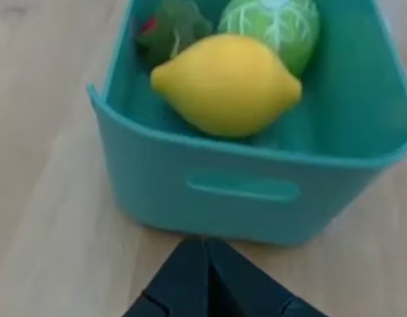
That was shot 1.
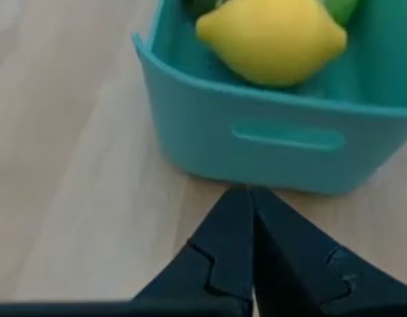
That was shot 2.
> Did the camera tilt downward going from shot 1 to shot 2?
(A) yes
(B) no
A
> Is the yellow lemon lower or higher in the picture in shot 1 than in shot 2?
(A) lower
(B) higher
A
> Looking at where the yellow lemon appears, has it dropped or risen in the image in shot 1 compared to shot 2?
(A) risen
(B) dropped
B
